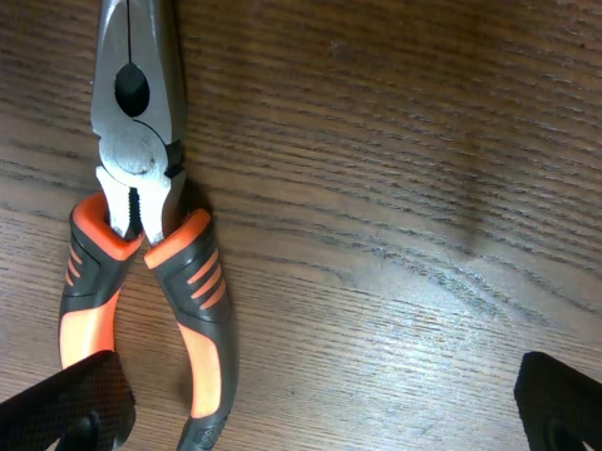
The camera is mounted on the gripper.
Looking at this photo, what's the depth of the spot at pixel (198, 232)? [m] 0.104 metres
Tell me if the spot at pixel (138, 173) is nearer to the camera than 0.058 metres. No
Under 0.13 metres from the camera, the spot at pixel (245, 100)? Yes
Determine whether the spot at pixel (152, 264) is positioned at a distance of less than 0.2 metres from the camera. Yes
